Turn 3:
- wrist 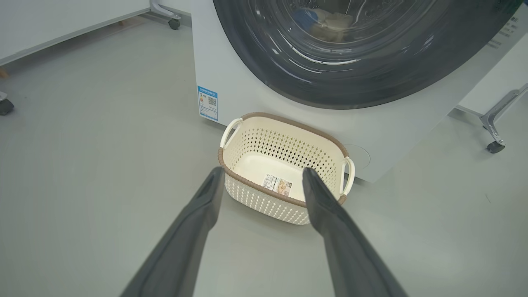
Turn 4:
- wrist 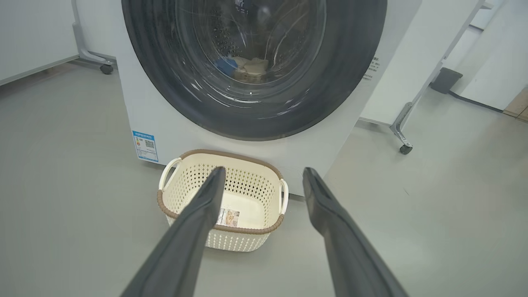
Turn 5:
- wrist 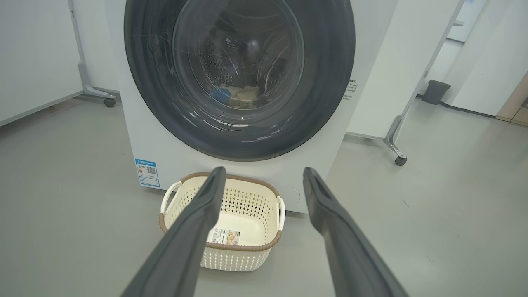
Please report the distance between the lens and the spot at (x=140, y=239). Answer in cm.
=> approximately 55cm
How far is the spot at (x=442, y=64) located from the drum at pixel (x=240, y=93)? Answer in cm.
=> approximately 419cm
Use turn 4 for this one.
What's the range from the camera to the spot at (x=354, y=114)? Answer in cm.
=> approximately 48cm
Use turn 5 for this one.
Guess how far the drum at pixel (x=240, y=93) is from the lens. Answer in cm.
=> approximately 55cm
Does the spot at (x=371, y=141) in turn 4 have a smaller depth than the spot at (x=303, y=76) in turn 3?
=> no
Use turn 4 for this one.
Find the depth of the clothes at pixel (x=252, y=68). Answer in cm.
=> approximately 50cm
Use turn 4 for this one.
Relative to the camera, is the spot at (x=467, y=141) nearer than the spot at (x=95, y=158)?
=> no
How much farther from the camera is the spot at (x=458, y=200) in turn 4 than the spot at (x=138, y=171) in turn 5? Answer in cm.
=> 24cm
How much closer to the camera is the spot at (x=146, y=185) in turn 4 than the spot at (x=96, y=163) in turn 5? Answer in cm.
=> 16cm
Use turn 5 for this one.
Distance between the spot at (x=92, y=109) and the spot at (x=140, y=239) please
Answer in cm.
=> approximately 101cm
